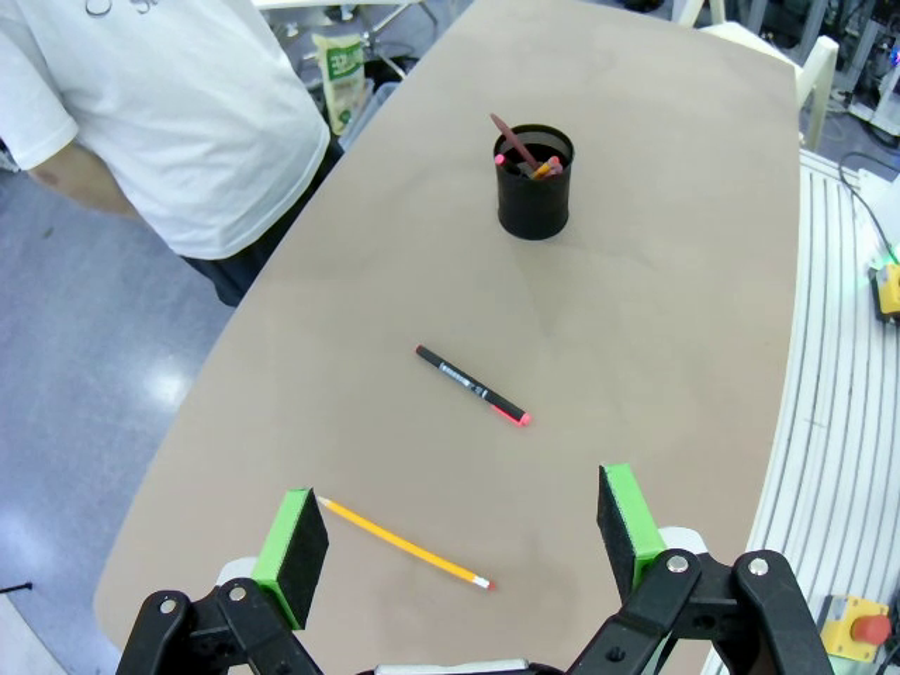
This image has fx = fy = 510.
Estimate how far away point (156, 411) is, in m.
1.618
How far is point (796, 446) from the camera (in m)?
0.547
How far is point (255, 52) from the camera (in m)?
0.609
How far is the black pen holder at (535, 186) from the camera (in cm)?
52.5
